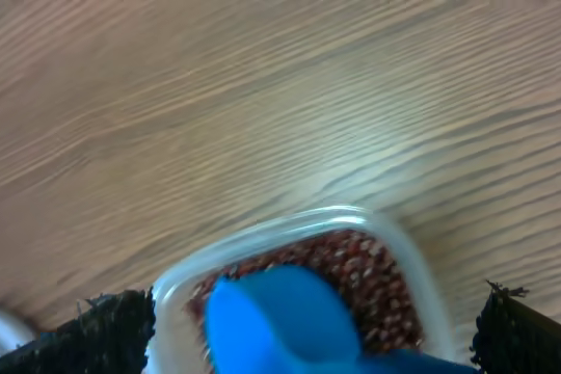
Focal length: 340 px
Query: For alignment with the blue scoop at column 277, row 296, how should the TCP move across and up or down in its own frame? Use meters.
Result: Left by 0.022 meters / down by 0.051 meters
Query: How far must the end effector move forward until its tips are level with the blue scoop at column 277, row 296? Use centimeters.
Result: About 6.0 centimeters
